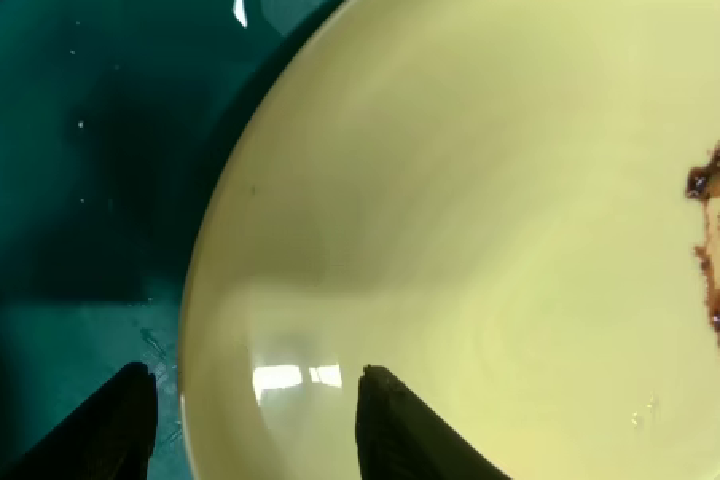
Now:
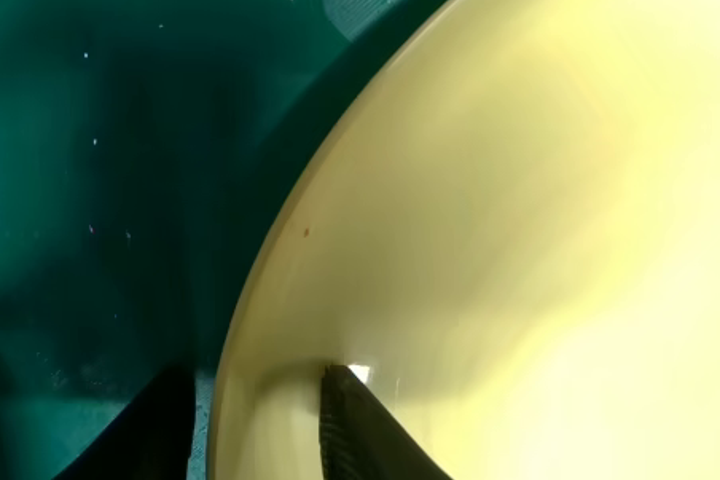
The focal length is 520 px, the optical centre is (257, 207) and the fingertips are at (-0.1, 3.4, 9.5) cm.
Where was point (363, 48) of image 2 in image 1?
[291, 42]
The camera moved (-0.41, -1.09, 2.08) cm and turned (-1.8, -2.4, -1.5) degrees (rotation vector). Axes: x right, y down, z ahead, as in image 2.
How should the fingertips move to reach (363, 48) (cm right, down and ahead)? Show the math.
In image 1: (291, 42)
Lens distortion: small
With the camera's turn undone = (291, 42) rotated by (1.8, 2.4, 1.5) degrees = (318, 24)
Shift in x = 318 − 363 = -45 px
Pixels from centre = 318 − 257 = 61 px
Depth = (focal length × move right − pixels from centre × move ahead) / shift = (520 × (-0.41) − 61 × 2.08) / (-45) = (-213.2 − 126.88) / (-45) = -340.08 / (-45) = 7.6 cm
Right of the camera = (x − centre x) × depth / focal length = (363 − 257) × 7.6 / 520 = 1.5 cm
Down from the camera = (y − centre y) × depth / focal length = (48 − 207) × 7.6 / 520 = -2.3 cm
Offset = (right, down, depth) − fingertips = (1.5, -2.3, 7.6) − (-0.1, 3.4, 9.5) = (1.6, -5.7, -1.9) cm
If I closed now, would that point be between the fingertips? no
